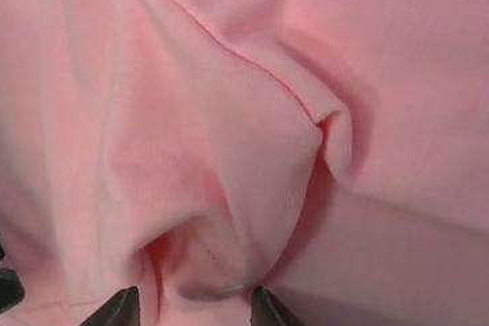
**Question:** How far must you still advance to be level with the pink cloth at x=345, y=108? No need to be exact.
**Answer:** 1 cm ahead.

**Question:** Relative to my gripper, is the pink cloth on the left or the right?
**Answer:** The answer is right.

